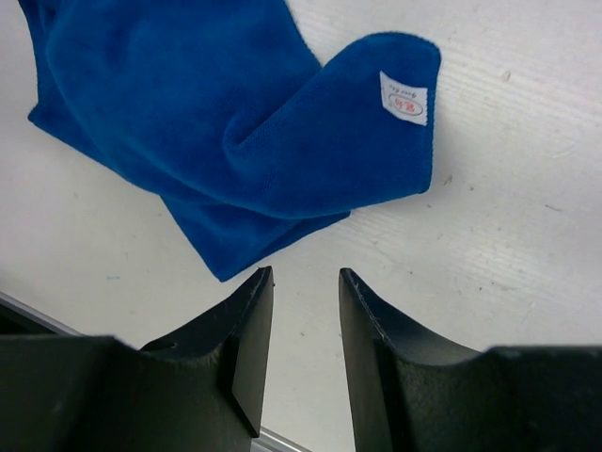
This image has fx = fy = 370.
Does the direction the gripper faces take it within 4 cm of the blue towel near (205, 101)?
No.

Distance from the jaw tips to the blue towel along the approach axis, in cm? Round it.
Roughly 12 cm.

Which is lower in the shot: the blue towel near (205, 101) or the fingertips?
The fingertips.

